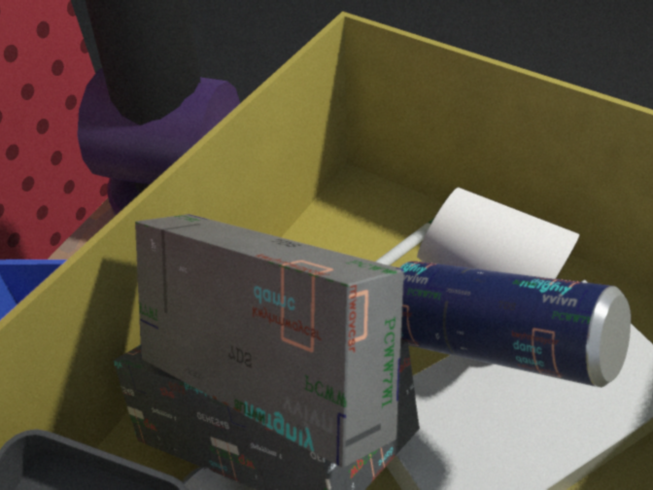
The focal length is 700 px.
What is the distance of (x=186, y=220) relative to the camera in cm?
42.4

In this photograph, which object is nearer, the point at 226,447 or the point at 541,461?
the point at 226,447

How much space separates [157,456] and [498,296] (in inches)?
11.27

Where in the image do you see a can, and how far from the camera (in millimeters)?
[517, 321], 365 millimeters

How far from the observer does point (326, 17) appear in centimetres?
219.3

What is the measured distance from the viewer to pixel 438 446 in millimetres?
469

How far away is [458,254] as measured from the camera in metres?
0.448

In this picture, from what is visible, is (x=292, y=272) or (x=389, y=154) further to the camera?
(x=389, y=154)

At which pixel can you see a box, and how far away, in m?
(275,330), 0.337 m

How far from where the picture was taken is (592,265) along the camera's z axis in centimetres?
61.6

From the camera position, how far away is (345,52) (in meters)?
0.612

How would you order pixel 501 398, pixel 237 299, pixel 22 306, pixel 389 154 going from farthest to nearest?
pixel 389 154 > pixel 501 398 > pixel 22 306 > pixel 237 299

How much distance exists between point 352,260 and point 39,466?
22.9 centimetres

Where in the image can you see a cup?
(495, 238)

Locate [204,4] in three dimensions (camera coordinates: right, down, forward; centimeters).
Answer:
(-39.4, -77.7, 226.1)

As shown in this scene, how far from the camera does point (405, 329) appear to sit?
0.416m

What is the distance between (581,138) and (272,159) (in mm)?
246

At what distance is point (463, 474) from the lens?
45.6 centimetres

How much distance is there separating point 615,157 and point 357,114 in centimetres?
23.6

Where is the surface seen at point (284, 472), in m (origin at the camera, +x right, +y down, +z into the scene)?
(-0.024, 0.127, 0.392)
